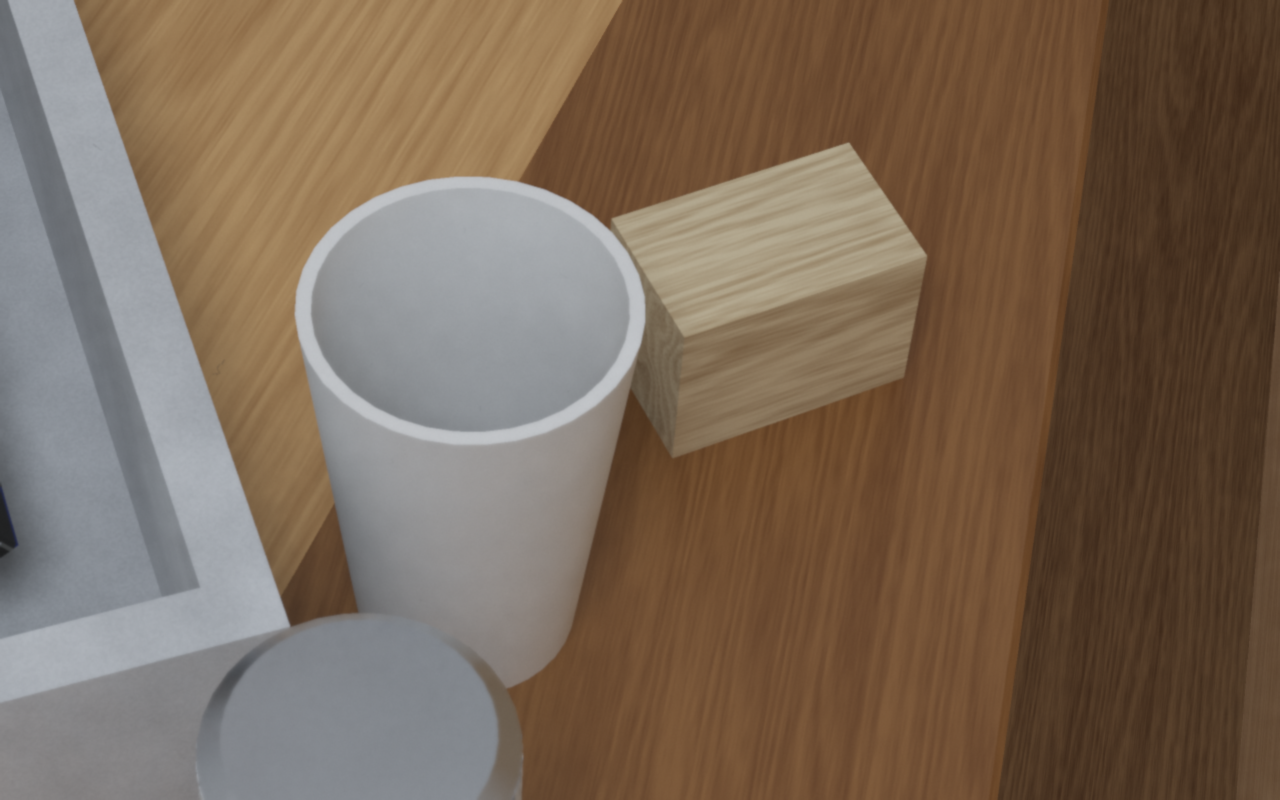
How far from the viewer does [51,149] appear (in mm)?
659

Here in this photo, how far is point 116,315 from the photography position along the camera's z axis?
619 millimetres

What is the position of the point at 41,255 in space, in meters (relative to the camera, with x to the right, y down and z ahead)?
(-0.142, -0.034, 0.723)

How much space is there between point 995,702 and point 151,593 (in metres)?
0.19

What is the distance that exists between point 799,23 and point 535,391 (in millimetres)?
183

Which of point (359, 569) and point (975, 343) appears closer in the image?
point (359, 569)

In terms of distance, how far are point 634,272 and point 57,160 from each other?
0.14m

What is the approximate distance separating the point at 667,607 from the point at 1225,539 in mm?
1194

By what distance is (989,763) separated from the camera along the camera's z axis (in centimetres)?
65.2

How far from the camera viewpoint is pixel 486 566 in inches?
24.00

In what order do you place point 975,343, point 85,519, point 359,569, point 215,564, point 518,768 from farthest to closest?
point 975,343 > point 85,519 > point 359,569 > point 215,564 > point 518,768

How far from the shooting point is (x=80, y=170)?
0.64 meters

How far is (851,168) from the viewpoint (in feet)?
2.29

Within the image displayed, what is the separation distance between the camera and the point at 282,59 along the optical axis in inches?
30.35

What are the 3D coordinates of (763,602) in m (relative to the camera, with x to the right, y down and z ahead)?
(0.027, 0.045, 0.675)

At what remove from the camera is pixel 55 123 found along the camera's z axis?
65.1 cm

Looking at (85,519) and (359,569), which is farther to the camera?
(85,519)

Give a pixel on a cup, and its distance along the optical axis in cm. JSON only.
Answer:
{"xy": [470, 354], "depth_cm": 64.4}
